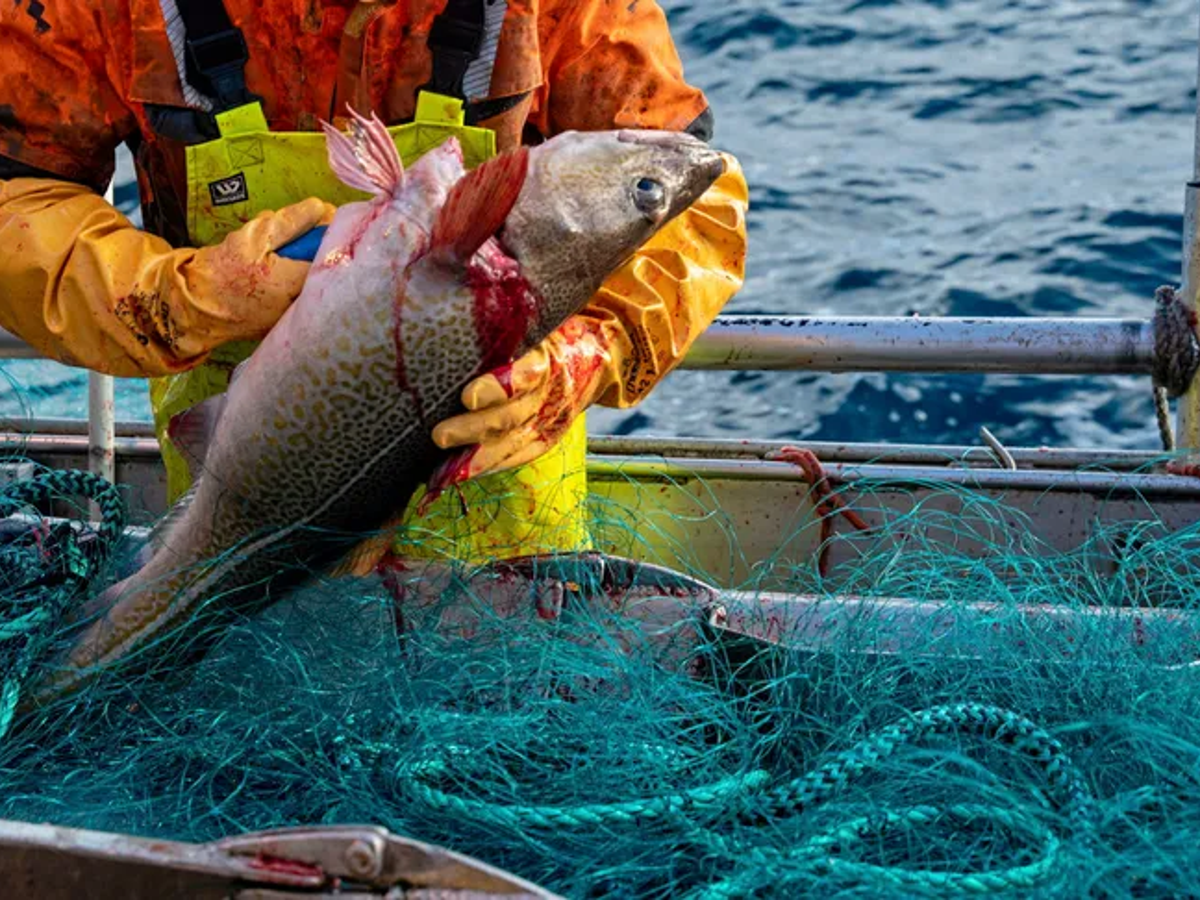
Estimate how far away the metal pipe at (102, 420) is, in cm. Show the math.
Edge pixels: (101, 374), (101, 476)
Physical span ≈ 25.1 cm
Apparent span = 476 - 374 = 102 px
Focal length ≈ 1690 px
Distance from the camera = focal length * physical span / apparent span = 1690 * 25.1 / 102 = 415.9 cm
